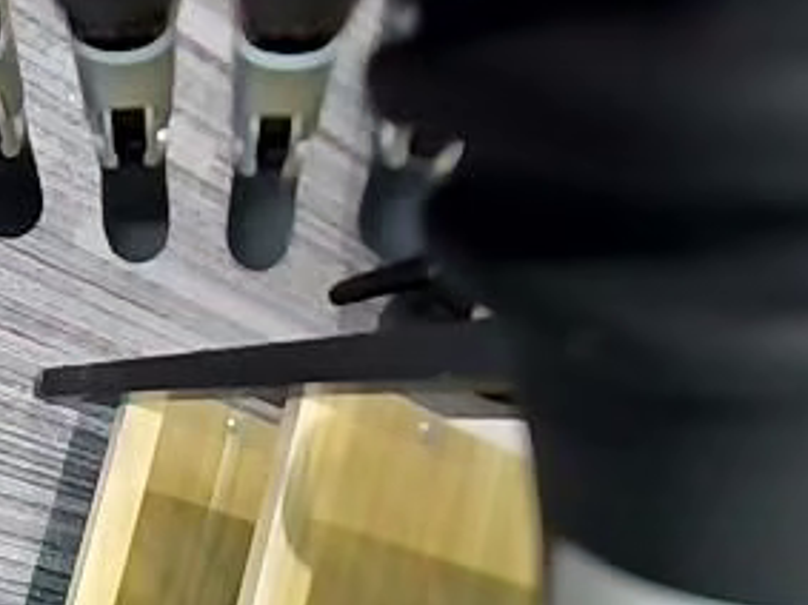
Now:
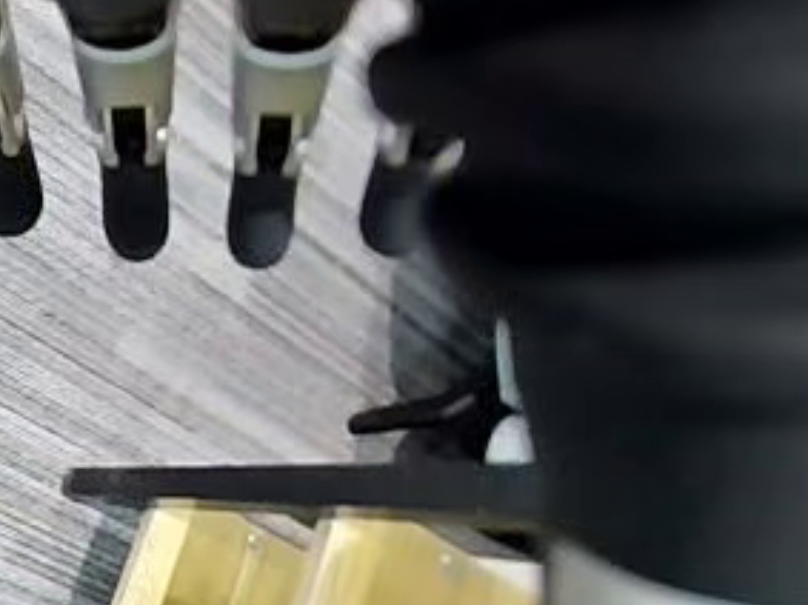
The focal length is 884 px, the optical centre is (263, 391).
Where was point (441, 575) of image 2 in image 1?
[419, 442]
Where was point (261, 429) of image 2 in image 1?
[238, 309]
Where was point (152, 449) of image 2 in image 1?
[126, 341]
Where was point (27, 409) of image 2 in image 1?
out of view
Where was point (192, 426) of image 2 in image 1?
[166, 313]
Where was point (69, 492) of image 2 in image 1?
[42, 394]
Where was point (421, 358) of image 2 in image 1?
hidden
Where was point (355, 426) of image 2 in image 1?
[337, 296]
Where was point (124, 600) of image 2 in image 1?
[104, 499]
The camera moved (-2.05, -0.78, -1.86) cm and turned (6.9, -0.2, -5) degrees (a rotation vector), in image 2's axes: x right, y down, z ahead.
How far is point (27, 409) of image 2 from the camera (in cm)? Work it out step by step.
In image 1: out of view, so can't triangulate
Estimated depth ≈ 68.3 cm
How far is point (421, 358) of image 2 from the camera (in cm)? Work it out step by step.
In image 1: hidden, so can't triangulate
Estimated depth ≈ 94.0 cm
